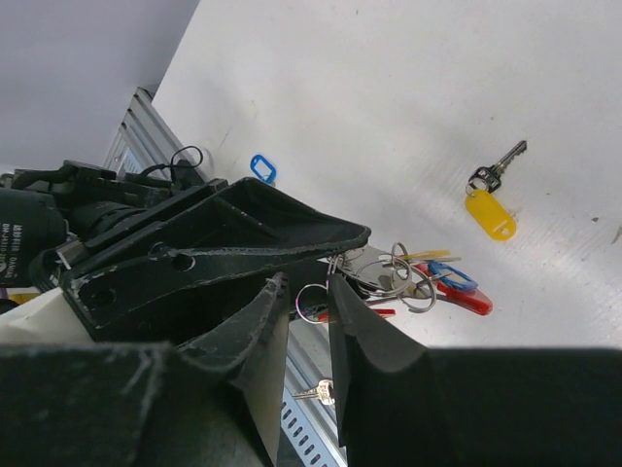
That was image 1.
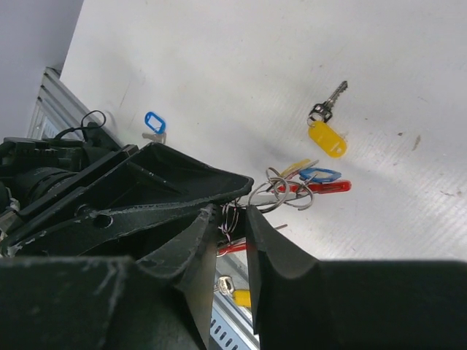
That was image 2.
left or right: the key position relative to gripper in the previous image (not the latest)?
right
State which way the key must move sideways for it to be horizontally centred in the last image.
left
